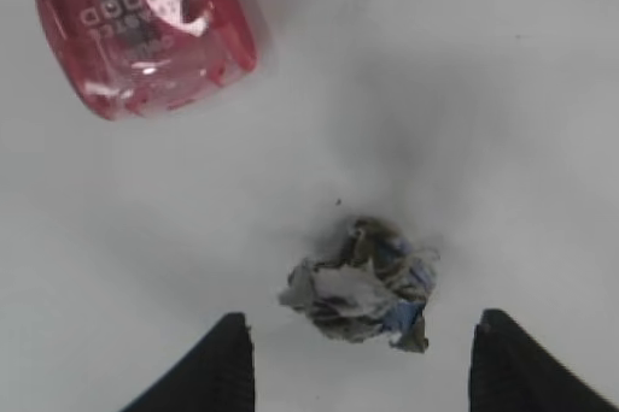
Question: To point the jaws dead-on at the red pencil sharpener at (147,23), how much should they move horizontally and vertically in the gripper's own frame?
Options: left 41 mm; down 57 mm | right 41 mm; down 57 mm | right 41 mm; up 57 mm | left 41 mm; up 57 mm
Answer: left 41 mm; up 57 mm

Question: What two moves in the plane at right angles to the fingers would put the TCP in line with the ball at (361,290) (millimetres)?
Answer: Right 1 mm; up 5 mm.

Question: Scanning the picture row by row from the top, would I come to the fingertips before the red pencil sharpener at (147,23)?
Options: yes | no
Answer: no

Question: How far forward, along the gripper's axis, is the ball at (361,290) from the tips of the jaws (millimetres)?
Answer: 7 mm.

